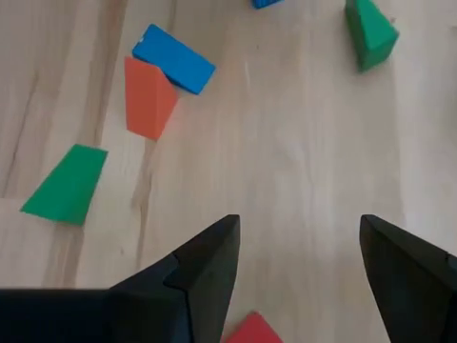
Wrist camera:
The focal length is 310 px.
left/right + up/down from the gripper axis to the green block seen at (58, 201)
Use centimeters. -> Left 16.3 cm, then down 4.1 cm
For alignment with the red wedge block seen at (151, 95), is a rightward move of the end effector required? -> No
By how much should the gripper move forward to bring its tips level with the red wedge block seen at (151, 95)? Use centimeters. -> 13.4 cm
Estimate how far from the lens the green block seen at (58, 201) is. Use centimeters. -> 21.9 cm
